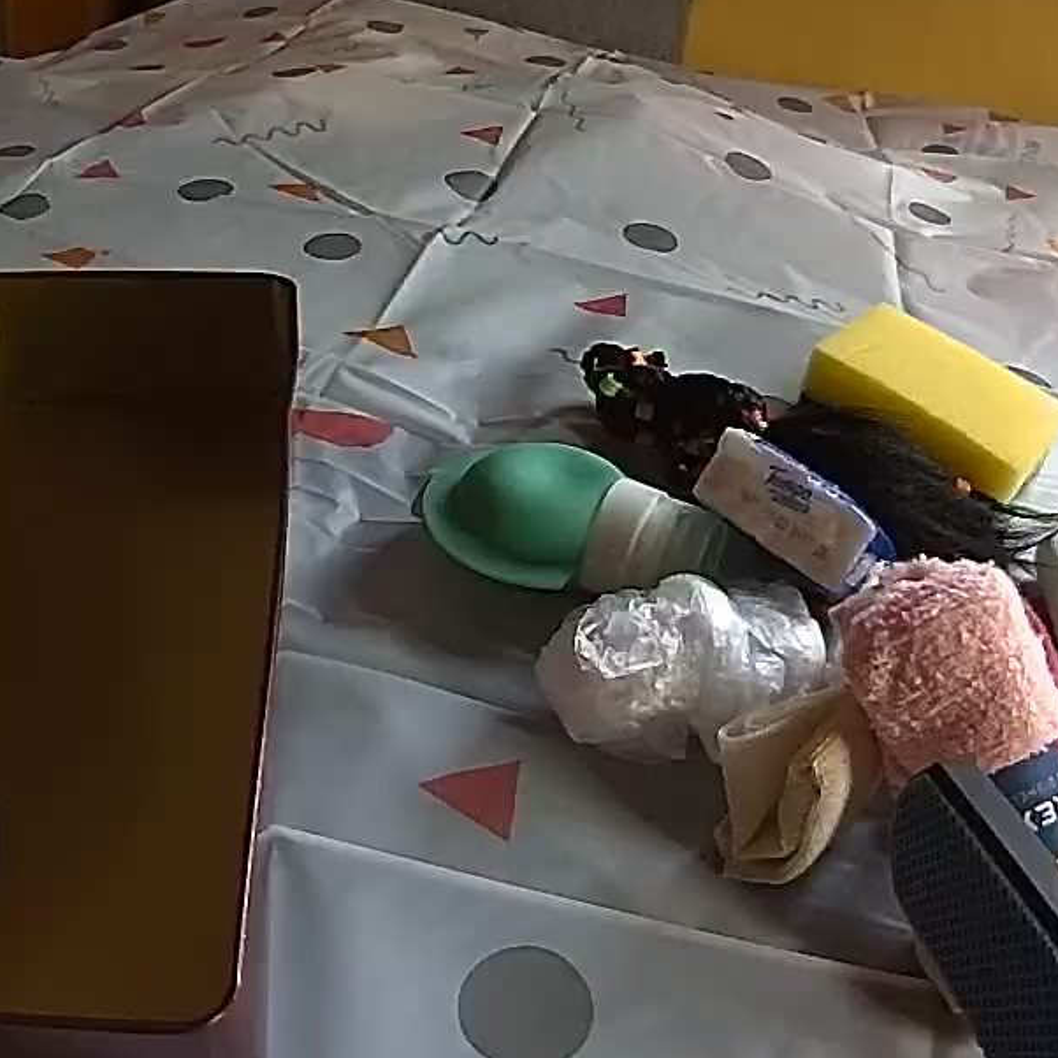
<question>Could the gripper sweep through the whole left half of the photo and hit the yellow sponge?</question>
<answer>No.</answer>
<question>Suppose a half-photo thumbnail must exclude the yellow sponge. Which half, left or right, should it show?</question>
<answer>Left.</answer>
